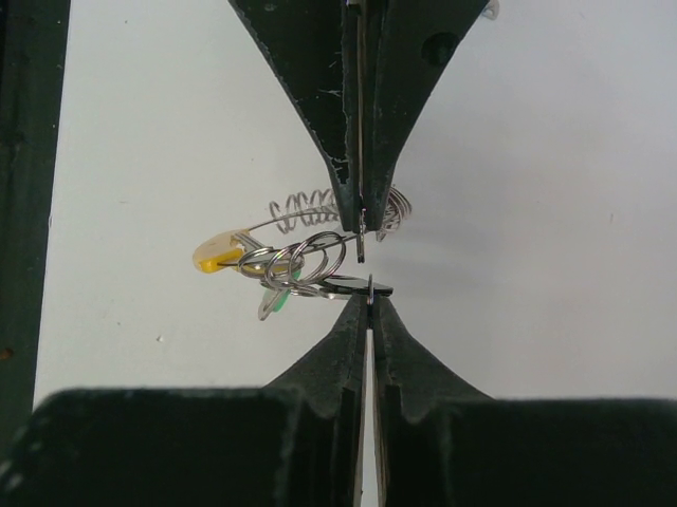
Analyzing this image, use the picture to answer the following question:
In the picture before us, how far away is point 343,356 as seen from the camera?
3.70 inches

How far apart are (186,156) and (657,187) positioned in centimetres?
52.3

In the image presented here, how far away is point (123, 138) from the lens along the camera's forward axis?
0.310m

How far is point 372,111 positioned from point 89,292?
0.269m

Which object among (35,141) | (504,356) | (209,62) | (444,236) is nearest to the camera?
(35,141)

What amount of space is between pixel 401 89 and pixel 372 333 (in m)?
0.058

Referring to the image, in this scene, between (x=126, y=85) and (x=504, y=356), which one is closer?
(x=126, y=85)

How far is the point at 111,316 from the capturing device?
0.312 meters

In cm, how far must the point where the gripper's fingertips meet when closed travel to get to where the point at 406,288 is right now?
25.1

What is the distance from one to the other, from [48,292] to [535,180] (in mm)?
420

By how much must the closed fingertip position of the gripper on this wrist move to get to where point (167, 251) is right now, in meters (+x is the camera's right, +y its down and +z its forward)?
(-0.127, -0.018, 0.174)

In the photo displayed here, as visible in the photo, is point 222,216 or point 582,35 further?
point 582,35

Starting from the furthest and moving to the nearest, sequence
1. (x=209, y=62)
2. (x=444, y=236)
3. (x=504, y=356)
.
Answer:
(x=504, y=356)
(x=444, y=236)
(x=209, y=62)

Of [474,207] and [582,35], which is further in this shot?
[582,35]

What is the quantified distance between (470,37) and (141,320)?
0.365m

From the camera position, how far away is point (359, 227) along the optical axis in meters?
0.147

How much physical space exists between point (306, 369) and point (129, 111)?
0.284 m

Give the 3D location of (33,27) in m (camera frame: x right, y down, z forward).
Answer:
(-0.189, -0.141, 0.297)

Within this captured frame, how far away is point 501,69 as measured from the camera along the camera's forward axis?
0.423m

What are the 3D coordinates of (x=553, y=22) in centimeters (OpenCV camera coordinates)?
(22.0, -23.6, 44.5)

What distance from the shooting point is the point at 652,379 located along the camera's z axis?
0.524 meters

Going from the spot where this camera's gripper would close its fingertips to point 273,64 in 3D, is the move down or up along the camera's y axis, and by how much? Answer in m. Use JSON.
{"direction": "up", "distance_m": 0.056}

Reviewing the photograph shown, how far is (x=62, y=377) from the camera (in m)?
0.304

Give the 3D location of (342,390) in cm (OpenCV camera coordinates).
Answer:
(0.1, 2.3, 7.6)

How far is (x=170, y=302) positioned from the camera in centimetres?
32.5

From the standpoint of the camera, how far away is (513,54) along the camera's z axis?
0.428 meters

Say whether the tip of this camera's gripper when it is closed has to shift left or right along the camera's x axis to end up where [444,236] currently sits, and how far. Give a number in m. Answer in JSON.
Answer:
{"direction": "right", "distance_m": 0.087}
